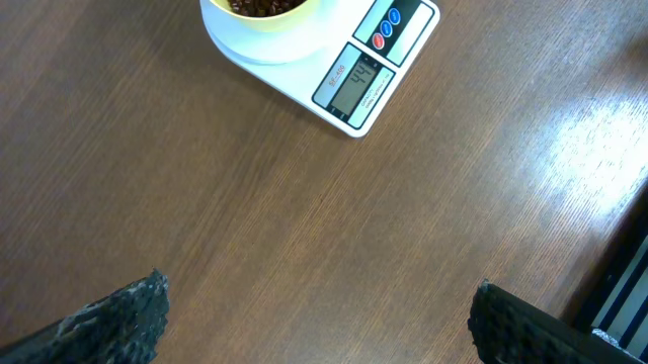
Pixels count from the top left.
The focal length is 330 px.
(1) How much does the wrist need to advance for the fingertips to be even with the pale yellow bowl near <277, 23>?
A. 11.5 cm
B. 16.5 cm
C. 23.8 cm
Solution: C.
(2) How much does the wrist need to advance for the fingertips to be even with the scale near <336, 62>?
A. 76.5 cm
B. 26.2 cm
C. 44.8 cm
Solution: B.
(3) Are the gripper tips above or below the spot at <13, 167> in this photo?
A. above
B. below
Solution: B.
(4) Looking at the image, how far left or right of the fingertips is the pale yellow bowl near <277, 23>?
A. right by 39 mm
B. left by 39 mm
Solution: B.
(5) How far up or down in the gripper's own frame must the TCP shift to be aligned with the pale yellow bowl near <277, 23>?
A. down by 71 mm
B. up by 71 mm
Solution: B.
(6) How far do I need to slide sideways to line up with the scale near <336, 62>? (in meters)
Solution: right by 0.012 m
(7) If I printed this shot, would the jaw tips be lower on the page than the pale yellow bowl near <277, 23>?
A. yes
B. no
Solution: A.
